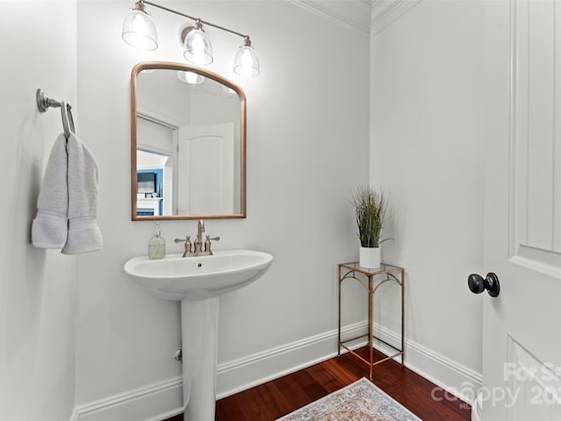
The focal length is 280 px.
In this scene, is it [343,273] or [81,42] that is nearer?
[81,42]

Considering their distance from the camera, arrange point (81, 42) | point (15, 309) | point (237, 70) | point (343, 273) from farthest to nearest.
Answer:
1. point (343, 273)
2. point (237, 70)
3. point (81, 42)
4. point (15, 309)

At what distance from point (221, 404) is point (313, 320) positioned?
28.7 inches

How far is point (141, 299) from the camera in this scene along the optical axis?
55.2 inches

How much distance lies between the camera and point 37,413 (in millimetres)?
820

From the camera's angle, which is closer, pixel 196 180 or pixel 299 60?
pixel 196 180

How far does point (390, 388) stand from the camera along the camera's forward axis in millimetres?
1600

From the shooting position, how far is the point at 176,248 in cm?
149

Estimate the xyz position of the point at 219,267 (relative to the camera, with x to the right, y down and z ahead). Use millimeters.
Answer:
(-318, 299, 1461)

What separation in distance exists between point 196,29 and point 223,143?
1.86 ft

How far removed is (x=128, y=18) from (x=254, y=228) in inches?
46.3

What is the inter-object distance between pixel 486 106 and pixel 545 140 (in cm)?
25

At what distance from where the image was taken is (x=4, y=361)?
24.6 inches

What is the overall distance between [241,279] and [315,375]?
1.03 meters

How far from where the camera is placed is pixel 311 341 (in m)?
1.88

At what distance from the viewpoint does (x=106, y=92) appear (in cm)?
133

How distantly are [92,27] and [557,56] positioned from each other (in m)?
1.69

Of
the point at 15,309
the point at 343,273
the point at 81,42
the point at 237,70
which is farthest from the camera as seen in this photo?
the point at 343,273

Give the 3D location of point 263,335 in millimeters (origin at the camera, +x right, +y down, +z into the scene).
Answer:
(-102, 777, 1724)

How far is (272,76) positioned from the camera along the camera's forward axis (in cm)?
175

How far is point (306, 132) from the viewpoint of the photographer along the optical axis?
6.14ft

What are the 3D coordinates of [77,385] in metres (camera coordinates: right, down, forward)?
(-0.91, 0.79, 1.28)

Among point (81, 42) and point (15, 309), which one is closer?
point (15, 309)
